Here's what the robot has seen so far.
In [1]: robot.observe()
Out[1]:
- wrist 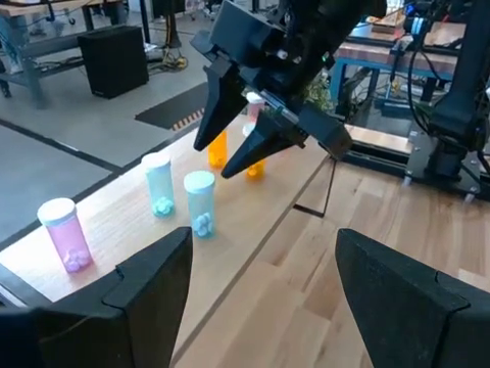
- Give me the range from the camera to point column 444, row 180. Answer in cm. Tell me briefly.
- Around 61.6 cm.
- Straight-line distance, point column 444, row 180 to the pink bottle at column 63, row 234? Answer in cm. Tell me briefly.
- approx 63.0 cm
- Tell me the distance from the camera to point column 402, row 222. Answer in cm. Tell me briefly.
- Around 55.0 cm.
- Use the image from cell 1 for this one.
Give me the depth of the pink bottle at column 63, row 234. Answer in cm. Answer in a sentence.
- The depth is 24.7 cm.
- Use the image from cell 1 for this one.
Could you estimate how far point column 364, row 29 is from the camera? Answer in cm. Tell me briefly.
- Roughly 170.3 cm from the viewpoint.
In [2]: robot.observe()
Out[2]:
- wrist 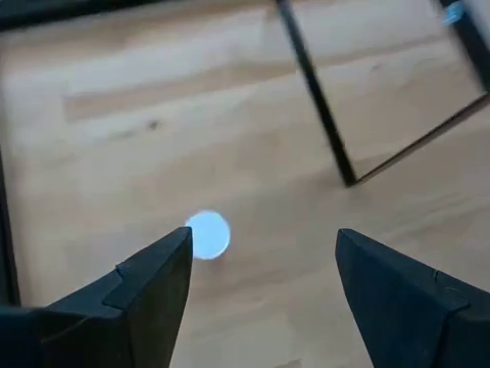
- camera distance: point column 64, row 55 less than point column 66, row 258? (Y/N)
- N
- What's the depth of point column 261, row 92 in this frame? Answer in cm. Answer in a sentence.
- The depth is 27.7 cm.
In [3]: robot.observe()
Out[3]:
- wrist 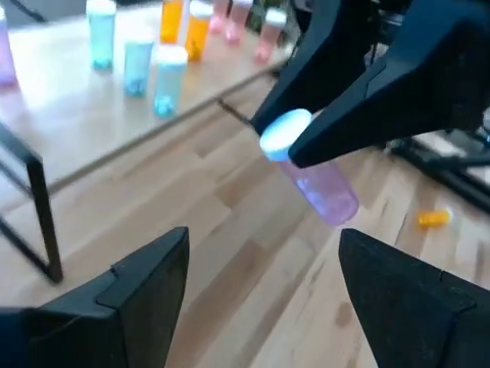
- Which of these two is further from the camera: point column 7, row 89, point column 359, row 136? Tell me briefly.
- Farther: point column 7, row 89
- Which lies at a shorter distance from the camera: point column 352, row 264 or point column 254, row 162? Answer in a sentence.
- Point column 352, row 264 is the nearer one.
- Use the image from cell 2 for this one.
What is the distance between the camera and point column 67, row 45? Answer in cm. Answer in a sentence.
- It's roughly 27.4 cm from the lens.
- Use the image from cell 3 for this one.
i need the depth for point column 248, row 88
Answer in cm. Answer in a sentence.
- I'd estimate 69.1 cm.
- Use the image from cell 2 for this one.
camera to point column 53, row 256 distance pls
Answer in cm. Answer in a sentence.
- It's about 23.2 cm away.
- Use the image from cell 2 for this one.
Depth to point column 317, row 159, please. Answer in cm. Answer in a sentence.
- The camera is 26.5 cm from point column 317, row 159.
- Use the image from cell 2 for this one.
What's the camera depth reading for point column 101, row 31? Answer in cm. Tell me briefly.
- 28.0 cm or so.
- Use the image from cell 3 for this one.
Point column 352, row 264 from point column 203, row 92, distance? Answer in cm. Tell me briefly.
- Close to 31.0 cm.
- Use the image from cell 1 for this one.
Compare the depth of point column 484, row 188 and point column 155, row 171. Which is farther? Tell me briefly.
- Point column 484, row 188, I'd say.
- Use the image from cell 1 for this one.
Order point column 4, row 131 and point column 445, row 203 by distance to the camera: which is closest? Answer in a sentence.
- That would be point column 445, row 203.
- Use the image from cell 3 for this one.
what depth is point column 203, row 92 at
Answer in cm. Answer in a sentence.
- It's about 37.0 cm away.
